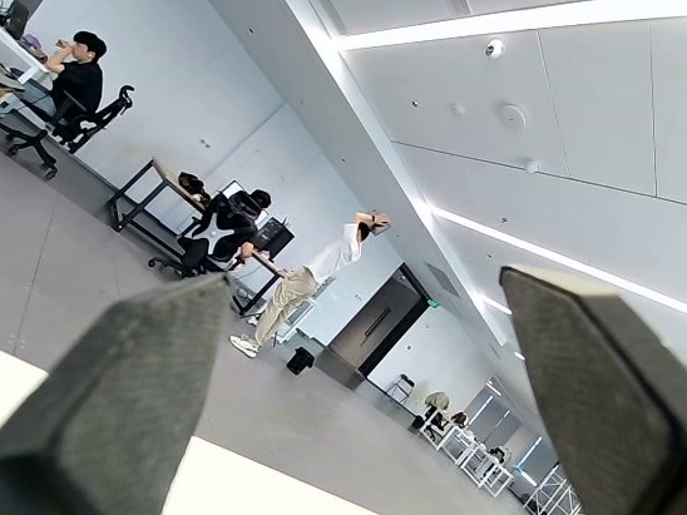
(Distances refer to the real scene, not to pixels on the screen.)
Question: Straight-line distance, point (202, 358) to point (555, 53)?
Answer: Approximately 247.6 cm.

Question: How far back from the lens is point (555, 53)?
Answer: Approximately 199.4 cm.

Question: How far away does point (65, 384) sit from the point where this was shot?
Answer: Approximately 5.3 cm.

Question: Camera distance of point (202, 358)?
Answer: Approximately 8.1 cm.

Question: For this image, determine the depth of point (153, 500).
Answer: Approximately 6.4 cm.

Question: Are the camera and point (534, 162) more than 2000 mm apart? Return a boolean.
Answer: True

